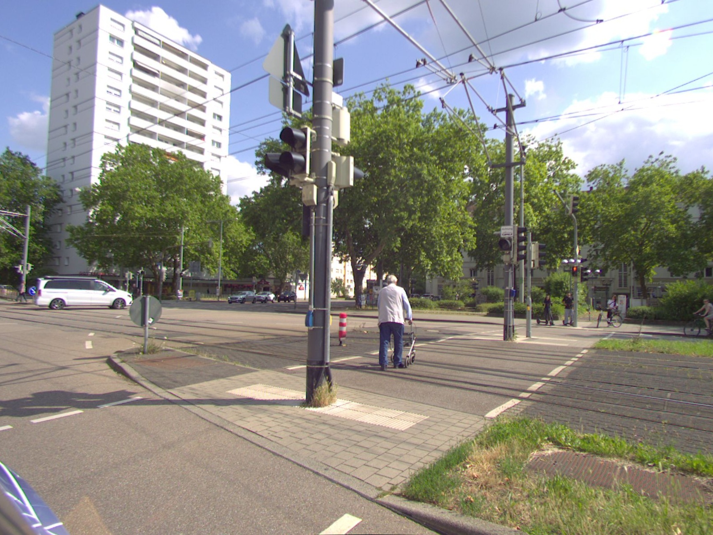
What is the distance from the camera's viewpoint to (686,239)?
4619cm

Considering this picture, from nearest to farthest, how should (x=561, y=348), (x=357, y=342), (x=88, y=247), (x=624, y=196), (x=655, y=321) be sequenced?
(x=561, y=348) → (x=357, y=342) → (x=655, y=321) → (x=624, y=196) → (x=88, y=247)

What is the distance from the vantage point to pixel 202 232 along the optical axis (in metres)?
63.2

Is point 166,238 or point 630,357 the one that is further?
point 166,238

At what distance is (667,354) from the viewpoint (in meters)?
10.8

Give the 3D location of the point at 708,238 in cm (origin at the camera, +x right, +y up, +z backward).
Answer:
(3952, 311, -4874)

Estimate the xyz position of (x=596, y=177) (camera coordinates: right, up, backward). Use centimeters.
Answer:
(2995, 1097, -5461)

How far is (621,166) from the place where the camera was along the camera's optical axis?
54636 millimetres

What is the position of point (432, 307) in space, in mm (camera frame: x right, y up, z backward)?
(6562, -3405, -38298)

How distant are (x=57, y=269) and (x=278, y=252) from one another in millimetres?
36879

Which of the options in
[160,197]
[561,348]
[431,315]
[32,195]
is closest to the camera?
[561,348]

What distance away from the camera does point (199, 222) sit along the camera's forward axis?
63.5 metres

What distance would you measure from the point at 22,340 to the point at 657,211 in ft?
177

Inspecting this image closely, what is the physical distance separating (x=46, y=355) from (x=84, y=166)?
76.1 meters

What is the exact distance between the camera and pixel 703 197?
48.9 metres

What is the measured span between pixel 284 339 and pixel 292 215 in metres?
22.9

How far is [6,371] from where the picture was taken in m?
7.92

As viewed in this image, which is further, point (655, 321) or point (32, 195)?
point (32, 195)

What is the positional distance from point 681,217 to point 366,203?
35.9 m

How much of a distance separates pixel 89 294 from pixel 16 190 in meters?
54.8

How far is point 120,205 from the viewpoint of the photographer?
5701cm

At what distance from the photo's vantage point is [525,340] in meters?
14.2

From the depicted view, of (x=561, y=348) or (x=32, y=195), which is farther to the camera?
(x=32, y=195)
